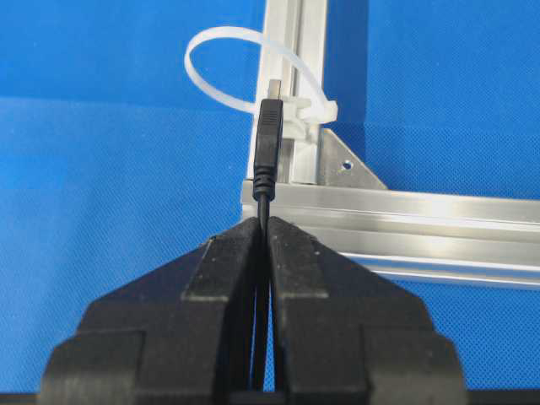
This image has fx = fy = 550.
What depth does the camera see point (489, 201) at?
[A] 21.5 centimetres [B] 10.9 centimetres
A
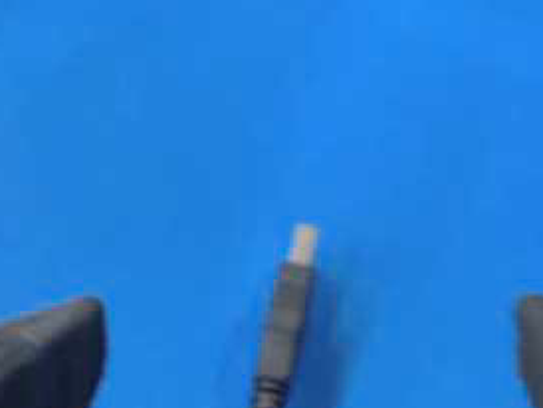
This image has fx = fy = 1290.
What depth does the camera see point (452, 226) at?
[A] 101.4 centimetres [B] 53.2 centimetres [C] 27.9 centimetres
C
